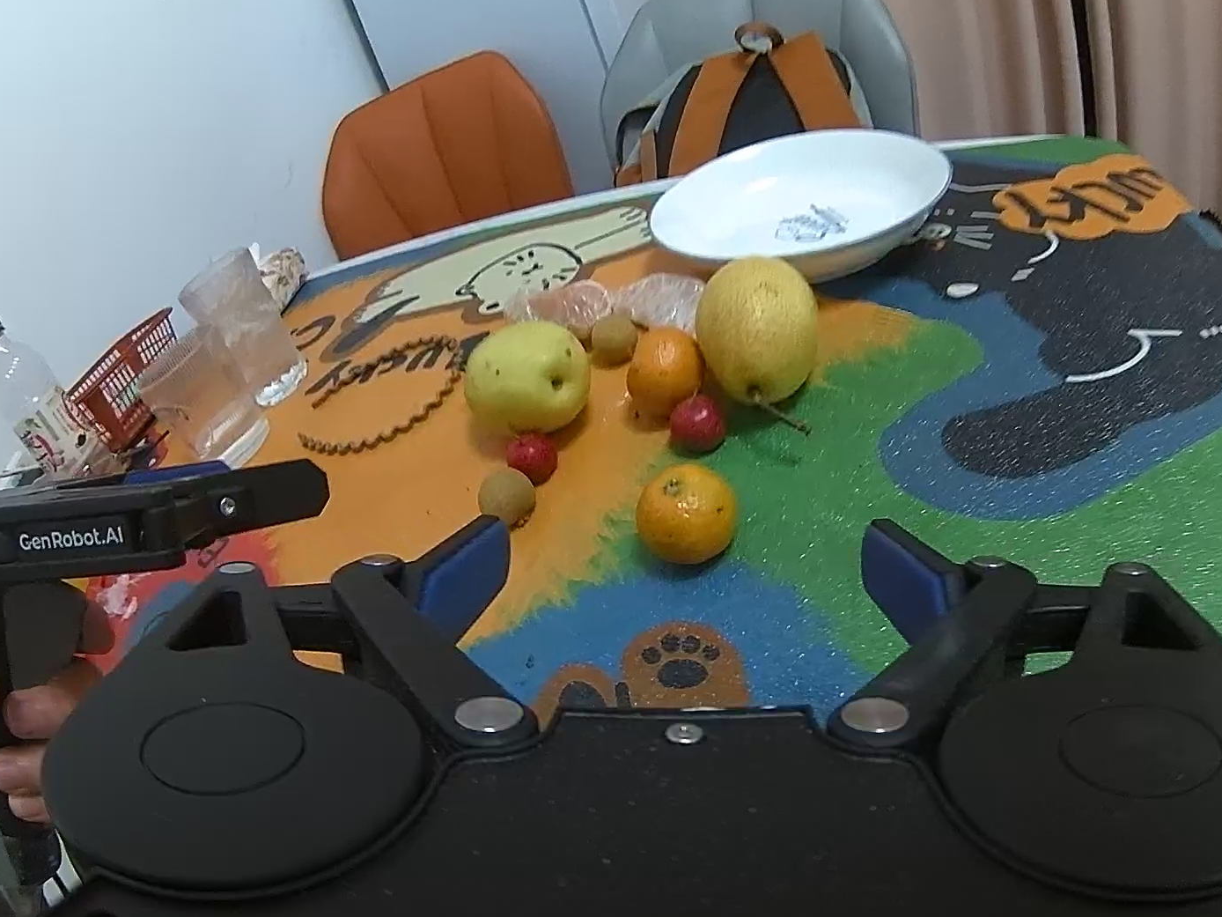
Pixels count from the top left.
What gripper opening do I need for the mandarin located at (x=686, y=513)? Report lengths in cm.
~3.9 cm
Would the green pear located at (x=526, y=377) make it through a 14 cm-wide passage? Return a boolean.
true
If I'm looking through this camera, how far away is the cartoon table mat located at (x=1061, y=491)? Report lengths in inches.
~8.8 in
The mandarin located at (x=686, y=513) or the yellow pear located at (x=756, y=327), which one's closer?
the mandarin
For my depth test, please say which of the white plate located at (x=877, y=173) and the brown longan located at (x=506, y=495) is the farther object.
the white plate
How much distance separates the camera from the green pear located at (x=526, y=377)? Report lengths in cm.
~30.9 cm
